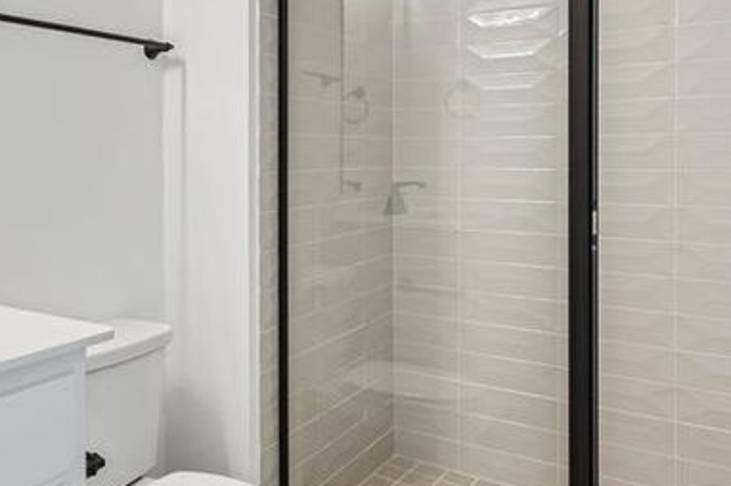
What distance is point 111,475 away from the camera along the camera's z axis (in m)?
1.55

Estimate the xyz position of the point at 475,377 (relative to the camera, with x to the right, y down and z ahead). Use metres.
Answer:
(0.29, 0.37, 2.29)

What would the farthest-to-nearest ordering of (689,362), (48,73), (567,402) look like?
(689,362), (567,402), (48,73)

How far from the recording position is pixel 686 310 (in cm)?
222

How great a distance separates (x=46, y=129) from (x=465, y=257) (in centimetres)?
122

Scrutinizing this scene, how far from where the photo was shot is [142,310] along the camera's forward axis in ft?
6.43

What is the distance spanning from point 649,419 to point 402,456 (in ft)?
2.23

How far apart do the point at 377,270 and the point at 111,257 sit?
2.57 feet

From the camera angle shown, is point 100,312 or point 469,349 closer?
point 100,312

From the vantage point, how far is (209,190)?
6.37ft

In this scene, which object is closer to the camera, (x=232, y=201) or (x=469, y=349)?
(x=232, y=201)

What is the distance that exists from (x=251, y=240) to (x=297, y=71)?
49 centimetres

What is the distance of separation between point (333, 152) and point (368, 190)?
16 cm

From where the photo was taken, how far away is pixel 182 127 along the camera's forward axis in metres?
1.95

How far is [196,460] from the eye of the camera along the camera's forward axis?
204cm

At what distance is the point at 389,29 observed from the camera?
2147 mm

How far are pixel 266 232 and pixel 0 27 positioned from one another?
84cm

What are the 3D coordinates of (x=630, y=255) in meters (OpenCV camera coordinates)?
(0.69, 0.02, 2.18)

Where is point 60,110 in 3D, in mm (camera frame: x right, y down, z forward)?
(-719, -311, 1635)

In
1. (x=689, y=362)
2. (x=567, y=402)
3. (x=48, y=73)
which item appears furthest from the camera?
(x=689, y=362)

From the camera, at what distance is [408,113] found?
218cm

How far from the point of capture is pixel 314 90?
2.06 metres
